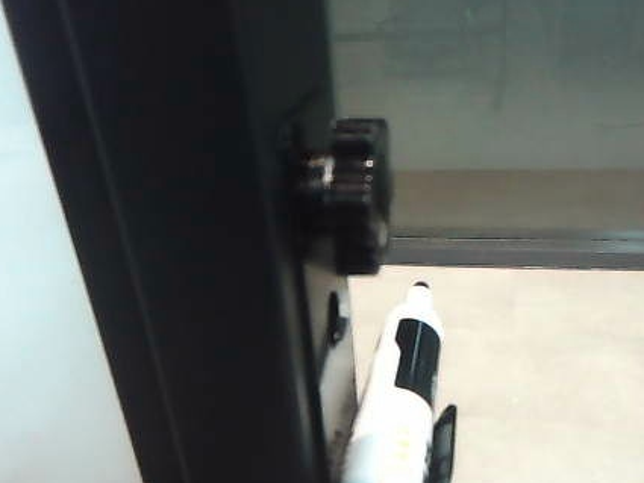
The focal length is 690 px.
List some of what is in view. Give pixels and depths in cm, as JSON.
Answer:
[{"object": "pen", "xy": [382, 477], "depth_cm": 10.3}]

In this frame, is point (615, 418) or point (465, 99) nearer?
point (615, 418)

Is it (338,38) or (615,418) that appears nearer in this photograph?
(615,418)

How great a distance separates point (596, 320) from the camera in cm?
155.2

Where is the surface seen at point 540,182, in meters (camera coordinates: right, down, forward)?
(0.549, -0.149, 1.712)

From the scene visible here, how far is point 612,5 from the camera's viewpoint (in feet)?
4.872

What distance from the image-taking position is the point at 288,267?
3.47 inches

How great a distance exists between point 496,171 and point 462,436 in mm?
729

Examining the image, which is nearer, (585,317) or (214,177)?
(214,177)

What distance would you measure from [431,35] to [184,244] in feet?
5.262

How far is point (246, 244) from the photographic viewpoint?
0.280ft

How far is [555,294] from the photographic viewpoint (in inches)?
65.41

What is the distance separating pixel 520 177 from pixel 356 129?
5.587 feet

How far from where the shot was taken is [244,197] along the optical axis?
0.270 feet

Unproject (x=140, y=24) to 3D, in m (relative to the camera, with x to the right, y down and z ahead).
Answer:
(-0.019, -0.023, 0.075)

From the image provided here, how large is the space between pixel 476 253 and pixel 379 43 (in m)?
0.589

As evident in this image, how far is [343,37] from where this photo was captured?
1.640m

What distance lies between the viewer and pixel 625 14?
1.488m
